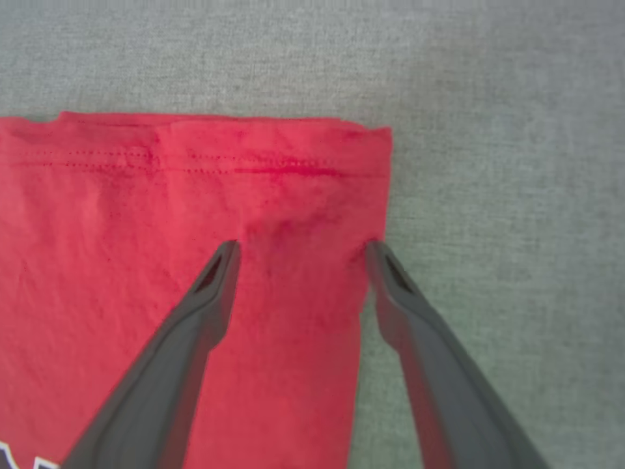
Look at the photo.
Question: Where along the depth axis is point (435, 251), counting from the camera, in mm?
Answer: Its depth is about 128 millimetres.

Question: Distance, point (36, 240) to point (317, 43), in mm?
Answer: Just about 158 millimetres.

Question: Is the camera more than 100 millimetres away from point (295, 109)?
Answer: Yes.

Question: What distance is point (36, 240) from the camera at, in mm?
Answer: Maybe 142 millimetres.

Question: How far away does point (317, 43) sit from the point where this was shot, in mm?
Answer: That's 135 millimetres.

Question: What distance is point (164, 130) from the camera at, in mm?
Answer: I'd estimate 137 millimetres.

